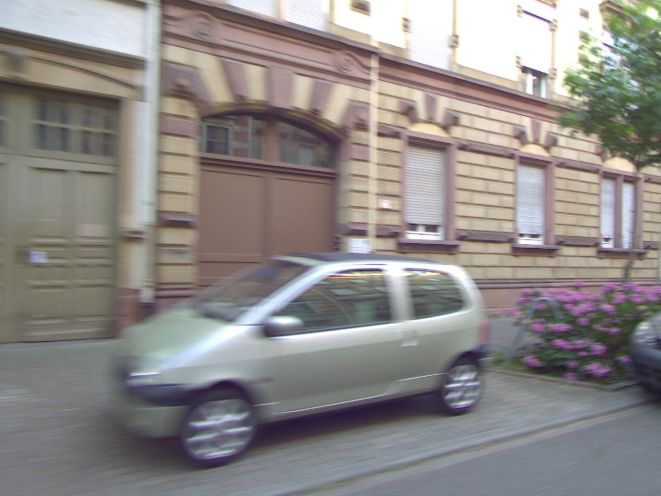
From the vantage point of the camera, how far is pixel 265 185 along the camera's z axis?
27.8 feet

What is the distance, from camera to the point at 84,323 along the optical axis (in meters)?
7.13

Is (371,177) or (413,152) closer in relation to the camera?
(371,177)

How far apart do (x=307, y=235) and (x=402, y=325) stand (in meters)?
4.93

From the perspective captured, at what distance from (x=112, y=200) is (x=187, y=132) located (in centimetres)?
148

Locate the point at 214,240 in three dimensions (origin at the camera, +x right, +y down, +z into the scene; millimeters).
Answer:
(-1924, -120, 8113)

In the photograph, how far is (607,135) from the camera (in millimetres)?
7005

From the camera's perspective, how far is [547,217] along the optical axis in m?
12.0

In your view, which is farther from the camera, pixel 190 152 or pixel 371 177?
pixel 371 177

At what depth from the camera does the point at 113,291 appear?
7.28 m

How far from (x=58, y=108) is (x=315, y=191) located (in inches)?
175

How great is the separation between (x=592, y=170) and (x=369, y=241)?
24.6 ft

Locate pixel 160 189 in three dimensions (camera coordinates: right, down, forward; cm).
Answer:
(-254, -83, 731)

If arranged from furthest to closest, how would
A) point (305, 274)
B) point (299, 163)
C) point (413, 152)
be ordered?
point (299, 163), point (413, 152), point (305, 274)

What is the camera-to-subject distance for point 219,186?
8.16 meters

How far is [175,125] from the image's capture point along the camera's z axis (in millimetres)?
7440

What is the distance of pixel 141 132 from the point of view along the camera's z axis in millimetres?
7322

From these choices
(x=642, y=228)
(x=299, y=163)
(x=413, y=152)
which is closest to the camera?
(x=413, y=152)

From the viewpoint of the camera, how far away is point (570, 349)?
6525 millimetres

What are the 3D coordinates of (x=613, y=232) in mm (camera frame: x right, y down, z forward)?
(8033, -416, 13542)

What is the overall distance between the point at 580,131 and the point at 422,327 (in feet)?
15.3

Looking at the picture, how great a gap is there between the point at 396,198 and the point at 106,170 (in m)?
5.22

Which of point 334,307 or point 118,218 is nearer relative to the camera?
point 334,307
